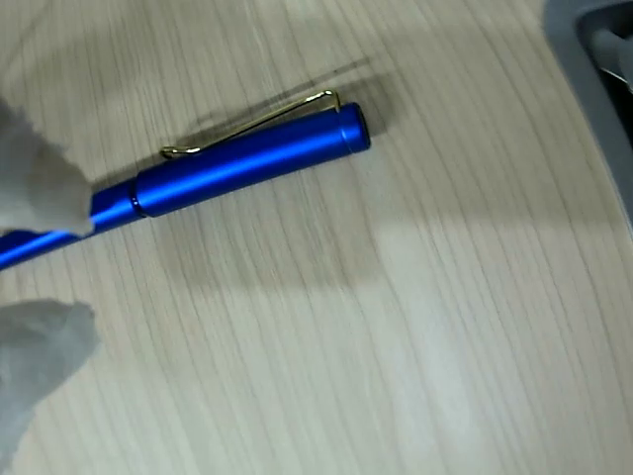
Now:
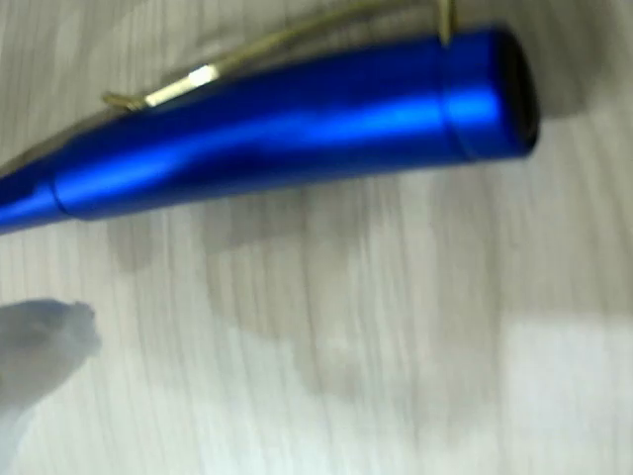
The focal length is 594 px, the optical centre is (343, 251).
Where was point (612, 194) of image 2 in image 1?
[399, 158]
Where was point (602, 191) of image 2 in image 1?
[395, 158]
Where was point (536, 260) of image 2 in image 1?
[375, 187]
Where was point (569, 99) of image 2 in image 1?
[379, 128]
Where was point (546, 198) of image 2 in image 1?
[375, 165]
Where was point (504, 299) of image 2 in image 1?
[366, 204]
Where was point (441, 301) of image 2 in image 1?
[341, 211]
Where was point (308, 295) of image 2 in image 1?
[282, 224]
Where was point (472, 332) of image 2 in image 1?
[356, 219]
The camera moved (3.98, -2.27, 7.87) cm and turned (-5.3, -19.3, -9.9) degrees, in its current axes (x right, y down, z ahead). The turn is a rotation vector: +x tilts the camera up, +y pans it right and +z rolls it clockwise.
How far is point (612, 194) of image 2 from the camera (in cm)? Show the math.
Match in image 1: (399, 158)
Lens distortion: too large to triangulate
Depth by eye ≈ 4.3 cm
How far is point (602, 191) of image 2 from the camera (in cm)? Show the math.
Match in image 1: (395, 158)
Lens distortion: too large to triangulate
Depth by eye ≈ 4.4 cm
